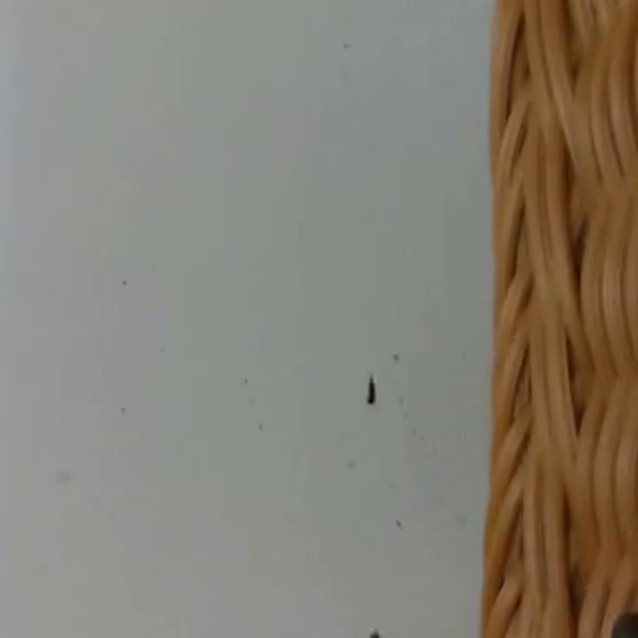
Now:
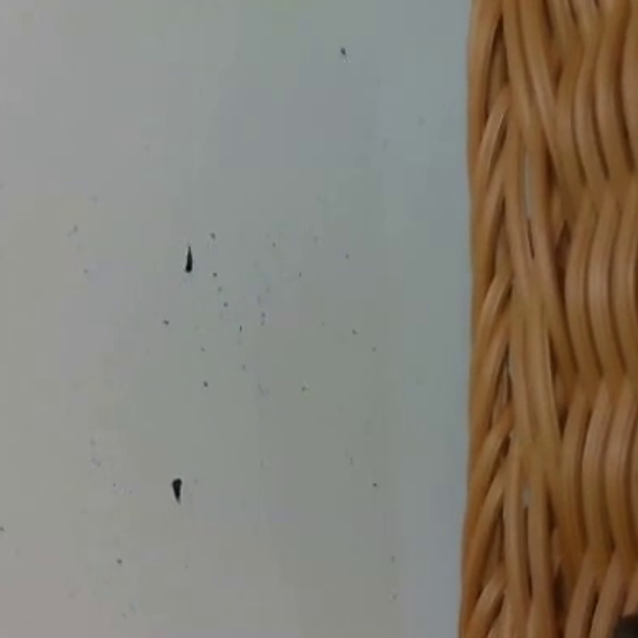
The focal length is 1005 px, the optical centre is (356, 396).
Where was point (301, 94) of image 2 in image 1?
[482, 155]
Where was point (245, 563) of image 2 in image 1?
out of view
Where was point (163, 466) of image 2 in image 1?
[364, 625]
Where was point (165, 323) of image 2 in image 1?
[350, 458]
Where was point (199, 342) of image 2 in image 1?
[391, 473]
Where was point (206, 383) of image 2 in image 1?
[402, 520]
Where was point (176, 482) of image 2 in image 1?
out of view
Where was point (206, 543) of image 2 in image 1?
out of view
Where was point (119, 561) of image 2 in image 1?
out of view
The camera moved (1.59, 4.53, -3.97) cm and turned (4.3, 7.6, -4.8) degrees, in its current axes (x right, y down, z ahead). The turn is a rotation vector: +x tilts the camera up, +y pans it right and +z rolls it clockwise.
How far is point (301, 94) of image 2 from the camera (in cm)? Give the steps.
Same point in image 1: (482, 155)
Lens distortion: small
With the camera's turn undone = (482, 155) rotated by (-4.3, -7.6, 4.8) degrees = (363, 241)
Shift in y = 241 - 94 = 147 px
Pixels from centre = 241 - 396 = -155 px
Depth = (focal length * move down - pixels from centre * move ahead) / shift = (1005 * 4.53 - (-155) * (-3.97)) / 147 = (4552.65 - 615.35) / 147 = 3937.3 / 147 = 26.8 cm
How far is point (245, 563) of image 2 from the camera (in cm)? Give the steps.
Same point in image 1: out of view, so can't triangulate
Depth: about 25.3 cm
